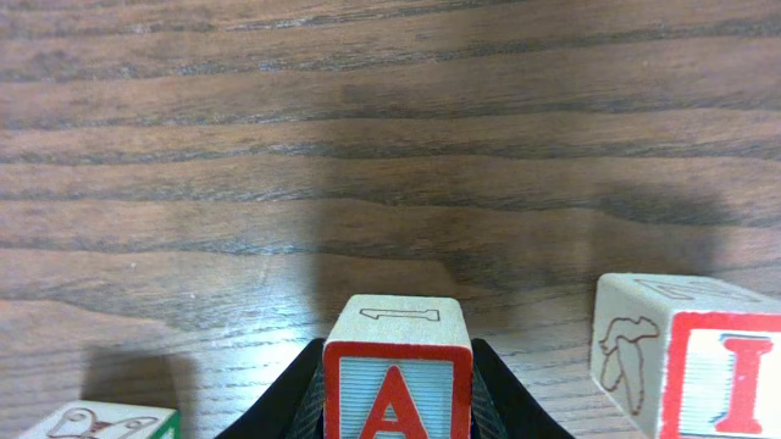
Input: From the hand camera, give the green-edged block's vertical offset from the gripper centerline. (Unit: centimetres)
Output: Down 2.1 centimetres.
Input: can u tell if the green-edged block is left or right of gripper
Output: Left.
